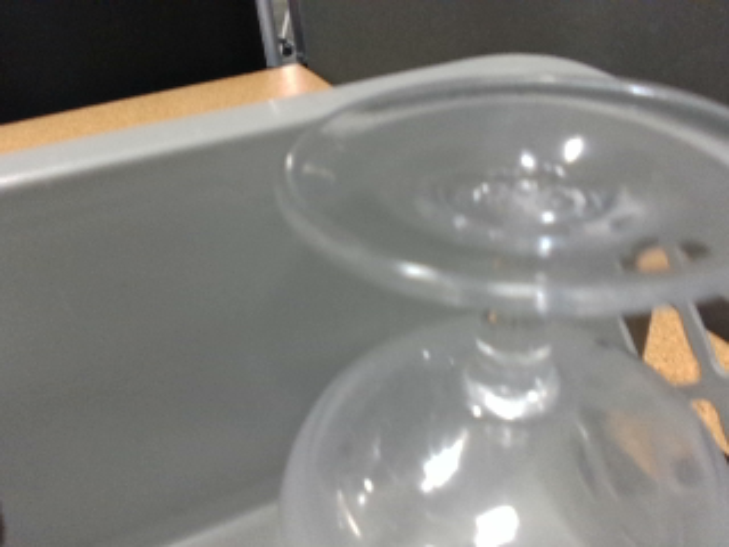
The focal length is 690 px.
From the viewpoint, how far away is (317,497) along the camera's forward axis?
12.3cm

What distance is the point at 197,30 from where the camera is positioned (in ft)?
2.396

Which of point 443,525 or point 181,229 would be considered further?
point 181,229

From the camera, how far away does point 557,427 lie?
112 mm

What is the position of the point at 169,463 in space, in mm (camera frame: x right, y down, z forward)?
(-57, 53, 193)

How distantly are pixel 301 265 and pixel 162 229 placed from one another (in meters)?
0.037

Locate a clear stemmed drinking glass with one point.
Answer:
[490, 320]

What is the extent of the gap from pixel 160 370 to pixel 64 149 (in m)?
0.059

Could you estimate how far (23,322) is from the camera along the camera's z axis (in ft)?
0.514

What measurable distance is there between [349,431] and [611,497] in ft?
0.151

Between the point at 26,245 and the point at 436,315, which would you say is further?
the point at 436,315

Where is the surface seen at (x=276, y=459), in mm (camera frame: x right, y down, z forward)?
(-30, 56, 210)

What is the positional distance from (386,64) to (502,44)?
16.7cm

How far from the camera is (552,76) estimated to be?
0.169 metres

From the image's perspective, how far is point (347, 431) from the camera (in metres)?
0.127

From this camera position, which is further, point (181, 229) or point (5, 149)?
point (5, 149)

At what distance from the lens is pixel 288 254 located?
0.582 feet

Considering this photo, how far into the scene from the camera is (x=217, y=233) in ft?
0.546
